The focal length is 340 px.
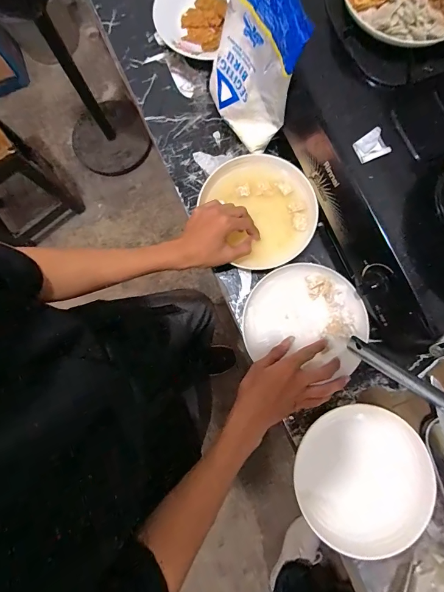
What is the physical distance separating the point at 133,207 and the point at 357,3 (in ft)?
3.597

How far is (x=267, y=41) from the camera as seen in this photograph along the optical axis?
414mm

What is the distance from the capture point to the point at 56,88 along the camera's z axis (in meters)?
1.354

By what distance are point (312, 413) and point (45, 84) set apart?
5.175 ft

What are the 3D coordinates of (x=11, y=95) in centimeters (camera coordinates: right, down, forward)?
(-85.3, -81.8, 136.4)

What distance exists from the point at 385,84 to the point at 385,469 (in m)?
0.547

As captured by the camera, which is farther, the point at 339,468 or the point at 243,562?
the point at 243,562

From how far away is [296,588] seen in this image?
111.3 cm

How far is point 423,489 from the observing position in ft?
1.521

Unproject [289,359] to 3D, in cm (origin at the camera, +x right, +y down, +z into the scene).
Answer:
(9.6, 8.6, 47.8)

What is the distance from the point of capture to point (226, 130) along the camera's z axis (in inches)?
22.98

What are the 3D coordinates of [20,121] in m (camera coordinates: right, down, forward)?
(-0.846, -0.742, 1.423)

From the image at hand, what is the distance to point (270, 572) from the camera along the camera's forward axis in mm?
1194

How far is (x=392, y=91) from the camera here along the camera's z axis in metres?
0.454

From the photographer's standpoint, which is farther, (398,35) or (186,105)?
(186,105)

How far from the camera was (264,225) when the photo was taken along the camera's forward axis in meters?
0.558

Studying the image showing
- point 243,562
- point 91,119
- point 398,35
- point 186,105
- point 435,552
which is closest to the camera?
point 398,35

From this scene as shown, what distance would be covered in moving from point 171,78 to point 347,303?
1.683 feet

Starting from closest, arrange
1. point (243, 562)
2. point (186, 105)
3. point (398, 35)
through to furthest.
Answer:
point (398, 35)
point (186, 105)
point (243, 562)

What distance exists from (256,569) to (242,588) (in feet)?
0.238

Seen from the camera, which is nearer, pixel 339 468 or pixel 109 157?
pixel 339 468

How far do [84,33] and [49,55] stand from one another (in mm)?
254

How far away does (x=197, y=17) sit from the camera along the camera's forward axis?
23.18 inches
